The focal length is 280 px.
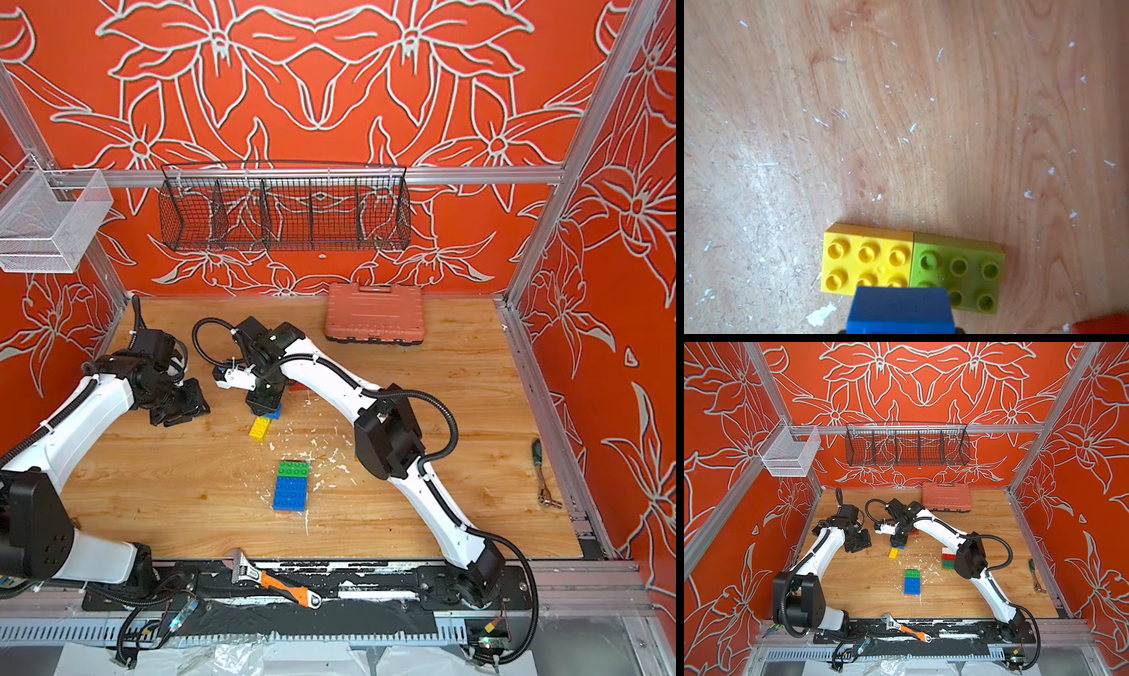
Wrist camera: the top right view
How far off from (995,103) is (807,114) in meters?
0.110

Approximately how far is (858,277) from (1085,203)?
5.31 inches

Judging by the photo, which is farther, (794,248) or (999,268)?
(794,248)

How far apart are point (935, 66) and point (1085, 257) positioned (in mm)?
136

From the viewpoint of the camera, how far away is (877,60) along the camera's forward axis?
165mm

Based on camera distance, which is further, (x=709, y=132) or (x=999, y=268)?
(x=709, y=132)

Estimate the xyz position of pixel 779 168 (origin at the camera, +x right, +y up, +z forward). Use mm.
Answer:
(-78, -1, 169)

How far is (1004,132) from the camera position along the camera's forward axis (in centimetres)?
16.3

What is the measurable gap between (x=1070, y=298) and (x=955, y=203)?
87mm

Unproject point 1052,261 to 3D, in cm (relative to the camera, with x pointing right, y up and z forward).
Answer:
(8.7, -5.3, 16.4)

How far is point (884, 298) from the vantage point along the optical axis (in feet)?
0.283

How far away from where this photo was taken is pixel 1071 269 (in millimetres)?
163

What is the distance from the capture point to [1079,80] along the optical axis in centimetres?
16.0

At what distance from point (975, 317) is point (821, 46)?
0.577 feet

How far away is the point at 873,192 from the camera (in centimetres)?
16.7

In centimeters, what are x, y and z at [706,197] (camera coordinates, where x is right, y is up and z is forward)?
(-12.5, -1.9, 17.2)

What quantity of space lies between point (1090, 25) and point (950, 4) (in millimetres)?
76

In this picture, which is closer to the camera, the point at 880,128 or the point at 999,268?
the point at 999,268

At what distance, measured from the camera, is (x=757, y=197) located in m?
0.170

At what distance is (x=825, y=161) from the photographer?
168 mm

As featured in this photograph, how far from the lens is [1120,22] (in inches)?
6.23
